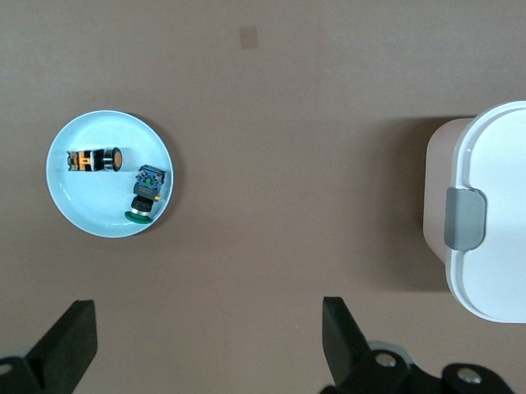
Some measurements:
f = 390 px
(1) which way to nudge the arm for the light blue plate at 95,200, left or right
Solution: left
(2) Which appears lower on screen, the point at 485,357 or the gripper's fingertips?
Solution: the point at 485,357
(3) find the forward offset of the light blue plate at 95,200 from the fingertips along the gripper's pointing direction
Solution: 402 mm
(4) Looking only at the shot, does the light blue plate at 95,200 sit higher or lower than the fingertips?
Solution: higher
